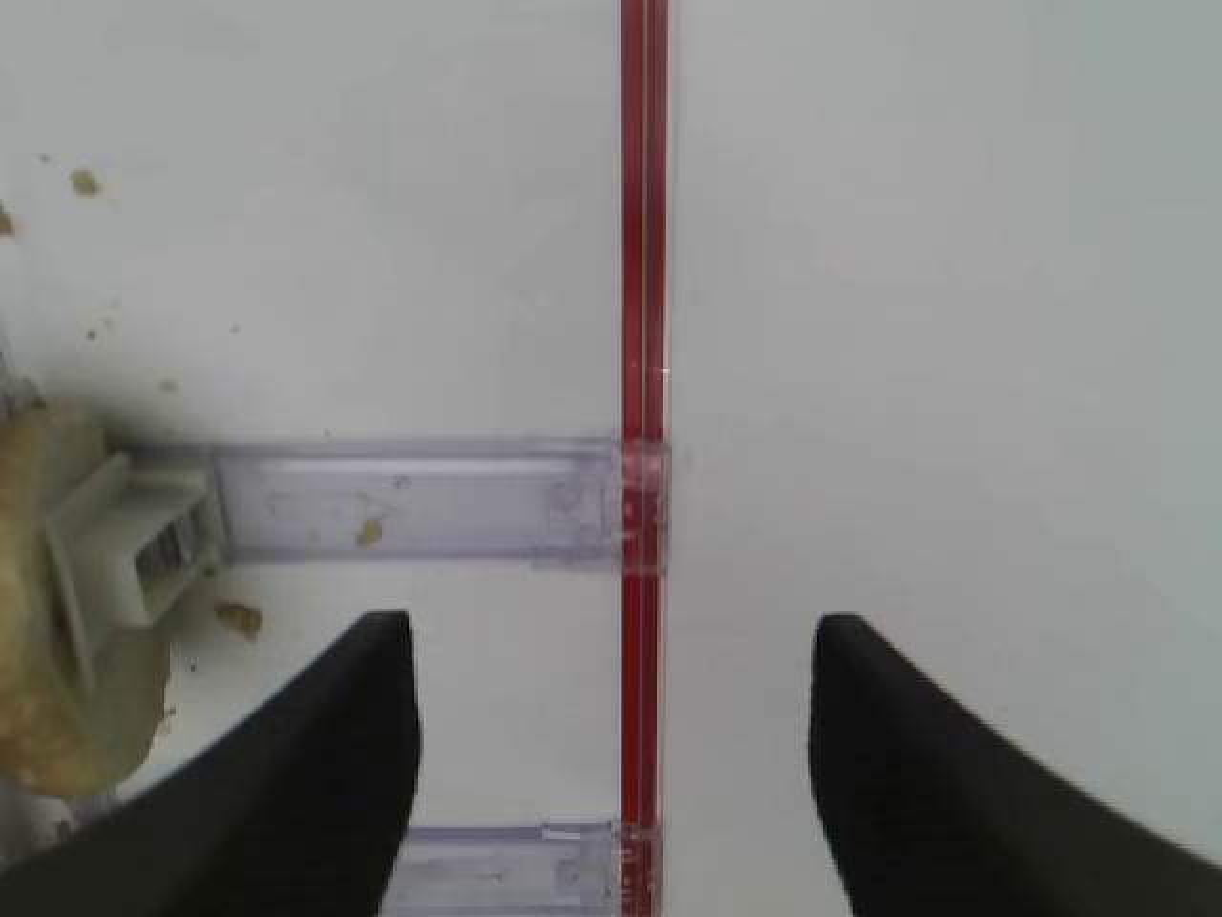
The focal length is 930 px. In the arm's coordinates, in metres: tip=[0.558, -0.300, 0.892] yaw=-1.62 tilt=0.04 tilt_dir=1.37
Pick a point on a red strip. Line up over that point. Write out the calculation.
Red strip: at (646, 287)
Spot straight below the gripper: (633, 383)
Gap right in the picture ~ 0.003 m
Gap up in the picture ~ 0.025 m
Picture right, in the arm's axes = (cos(yaw), sin(yaw)) = (cos(-1.62), sin(-1.62)) = (-0.049, -0.999)
Picture up, in the arm's axes = (-sin(yaw), cos(yaw)) = (0.999, -0.049)
Move = gap right * picture right + gap up * picture up = 0.003 * (-0.049, -0.999) + 0.025 * (0.999, -0.049) = (0.025, -0.004) m
Goal = tip + move = (0.558, -0.300) + (0.025, -0.004) = (0.583, -0.304) m
Length of the move = sqrt(0.025**2 + (-0.004)**2) = 0.025 m
Lined up to begin with (within 0.02 m)? 0.025 >= 0.02, so no
